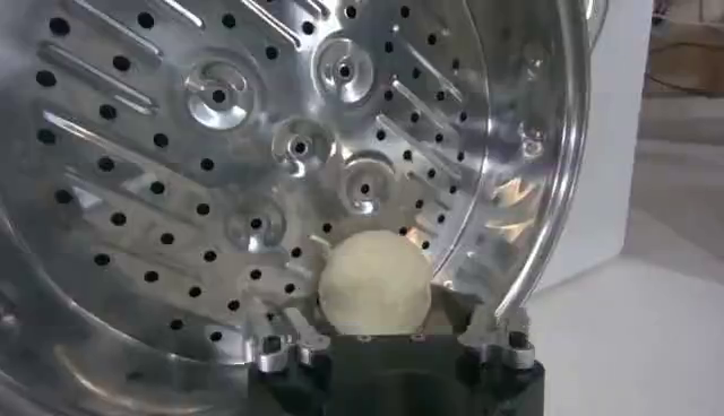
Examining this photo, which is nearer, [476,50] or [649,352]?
[476,50]

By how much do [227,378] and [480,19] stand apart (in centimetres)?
26.5

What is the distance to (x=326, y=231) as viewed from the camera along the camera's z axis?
0.768ft

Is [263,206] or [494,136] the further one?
[494,136]

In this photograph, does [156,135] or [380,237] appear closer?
[156,135]

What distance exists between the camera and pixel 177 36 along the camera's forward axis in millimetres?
175

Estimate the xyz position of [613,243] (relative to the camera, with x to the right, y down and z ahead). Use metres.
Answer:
(0.444, 0.054, 0.651)

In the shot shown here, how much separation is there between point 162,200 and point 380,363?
14.2 centimetres

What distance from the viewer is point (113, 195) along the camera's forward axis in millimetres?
180

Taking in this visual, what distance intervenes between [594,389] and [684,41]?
1.27 metres

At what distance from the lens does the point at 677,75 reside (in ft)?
3.80

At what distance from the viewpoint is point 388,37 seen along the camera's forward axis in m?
0.22

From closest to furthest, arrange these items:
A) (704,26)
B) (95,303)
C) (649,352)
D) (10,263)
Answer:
(10,263)
(95,303)
(649,352)
(704,26)

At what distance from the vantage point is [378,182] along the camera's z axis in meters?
0.24

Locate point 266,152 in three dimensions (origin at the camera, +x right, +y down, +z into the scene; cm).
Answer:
(-5.5, -3.4, 20.7)

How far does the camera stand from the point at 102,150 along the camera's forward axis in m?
0.17

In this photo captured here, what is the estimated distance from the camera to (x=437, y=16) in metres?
0.23

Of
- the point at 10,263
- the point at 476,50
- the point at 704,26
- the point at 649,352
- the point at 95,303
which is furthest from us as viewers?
the point at 704,26

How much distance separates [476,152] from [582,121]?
75 mm

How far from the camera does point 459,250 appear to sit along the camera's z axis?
26.7cm

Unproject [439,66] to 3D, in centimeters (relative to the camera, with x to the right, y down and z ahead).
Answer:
(4.8, -9.5, 23.8)

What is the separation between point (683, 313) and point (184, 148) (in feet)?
2.13

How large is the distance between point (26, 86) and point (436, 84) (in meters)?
0.21
